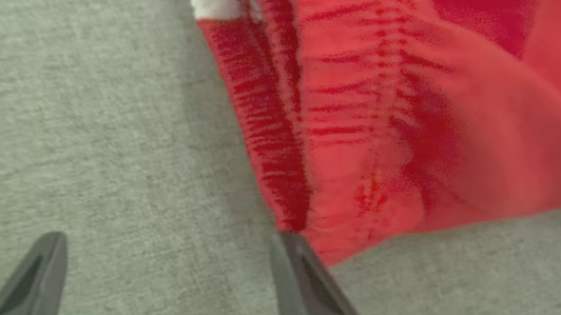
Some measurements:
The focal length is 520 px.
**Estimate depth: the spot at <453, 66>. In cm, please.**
10.7 centimeters.

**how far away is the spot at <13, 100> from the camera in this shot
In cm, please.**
11.1 centimeters.

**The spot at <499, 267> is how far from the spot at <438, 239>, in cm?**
2.1 centimeters.

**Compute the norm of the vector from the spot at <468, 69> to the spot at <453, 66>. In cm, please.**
0.4 centimeters.

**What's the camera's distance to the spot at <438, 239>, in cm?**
14.9 centimeters.

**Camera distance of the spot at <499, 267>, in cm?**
15.5 centimeters.

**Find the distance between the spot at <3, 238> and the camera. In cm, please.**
10.0 centimeters.

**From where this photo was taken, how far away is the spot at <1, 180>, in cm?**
10.4 centimeters.

